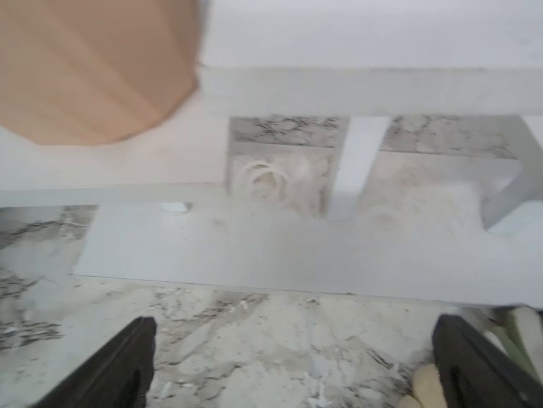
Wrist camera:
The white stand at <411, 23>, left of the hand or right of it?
Right

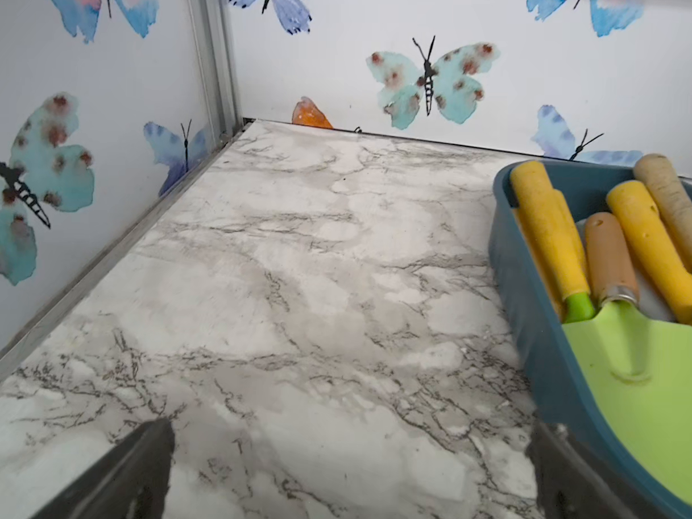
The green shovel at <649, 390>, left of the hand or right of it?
Right

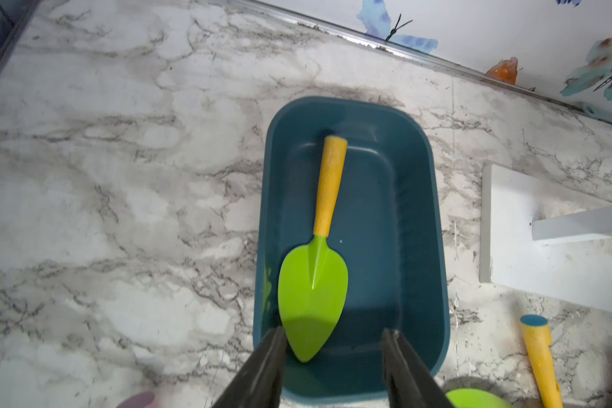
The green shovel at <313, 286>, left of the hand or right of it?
Left

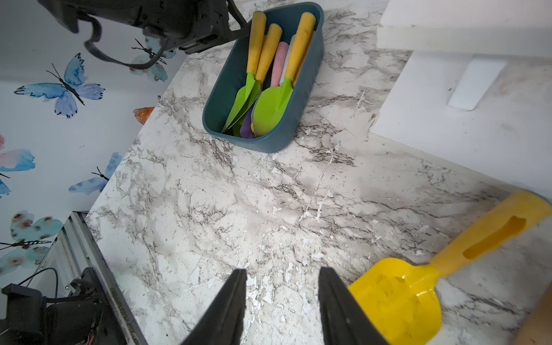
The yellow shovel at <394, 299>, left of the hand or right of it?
Right

